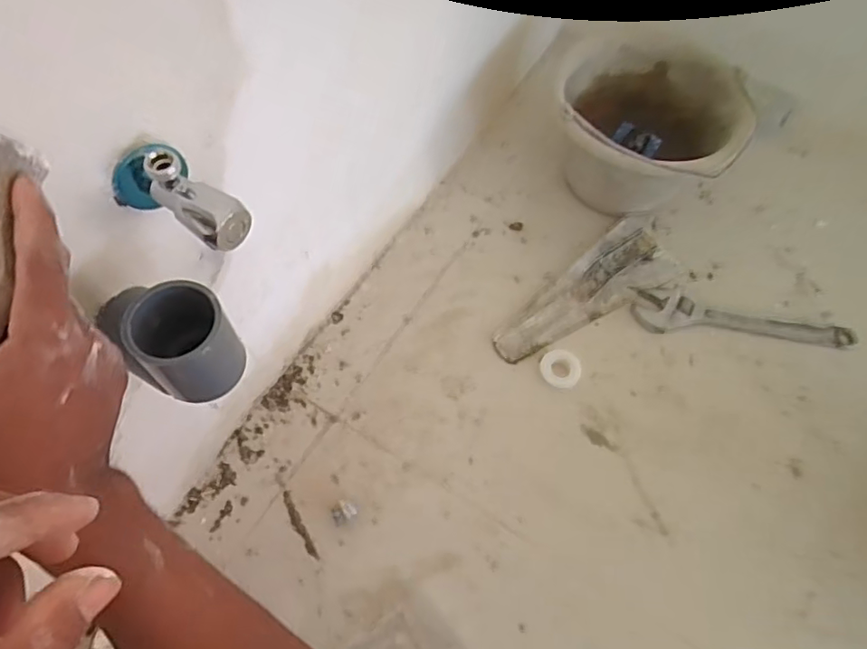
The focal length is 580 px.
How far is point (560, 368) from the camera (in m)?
0.724
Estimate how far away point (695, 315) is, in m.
0.785
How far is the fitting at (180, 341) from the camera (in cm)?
36.6
